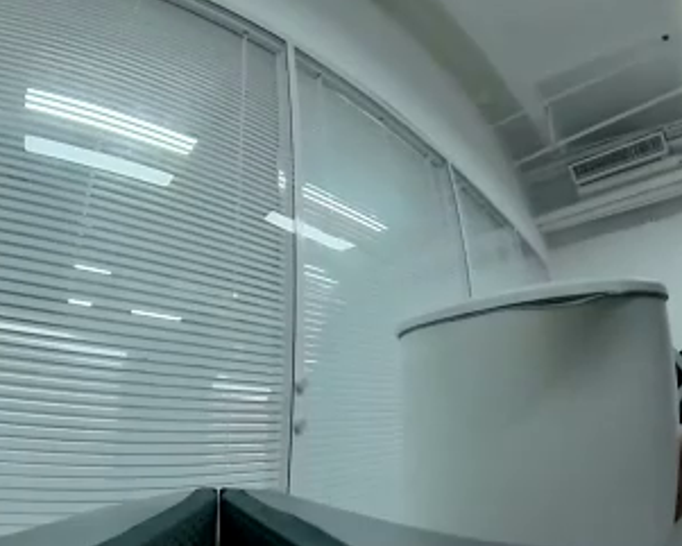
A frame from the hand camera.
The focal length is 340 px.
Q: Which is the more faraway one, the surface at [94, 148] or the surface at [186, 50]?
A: Of the surface at [94, 148] and the surface at [186, 50], the one sitting further away is the surface at [186, 50].
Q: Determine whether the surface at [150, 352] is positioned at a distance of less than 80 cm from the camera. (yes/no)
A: Yes
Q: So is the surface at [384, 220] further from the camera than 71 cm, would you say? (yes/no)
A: Yes
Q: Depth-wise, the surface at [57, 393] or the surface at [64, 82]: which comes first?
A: When the surface at [57, 393] and the surface at [64, 82] are compared by distance to the camera, the closer is the surface at [57, 393].
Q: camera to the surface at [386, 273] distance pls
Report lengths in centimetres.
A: The surface at [386, 273] lies at roughly 127.2 cm from the camera.
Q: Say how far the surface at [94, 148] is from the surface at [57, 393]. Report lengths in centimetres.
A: The real-world distance between the surface at [94, 148] and the surface at [57, 393] is approximately 54.0 cm.
